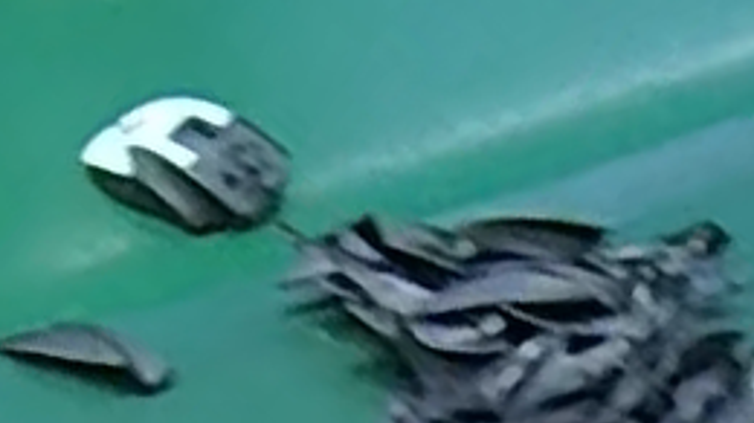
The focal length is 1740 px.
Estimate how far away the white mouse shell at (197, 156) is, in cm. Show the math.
Endpoints: (92, 135), (279, 214)
Physical span ≈ 11.2 cm
Span in pixels = √((279 − 92)² + (214 − 135)²) = 203 px
Distance = focal length × physical span / span in pixels = 1740 × 11.2 / 203 = 96.0 cm
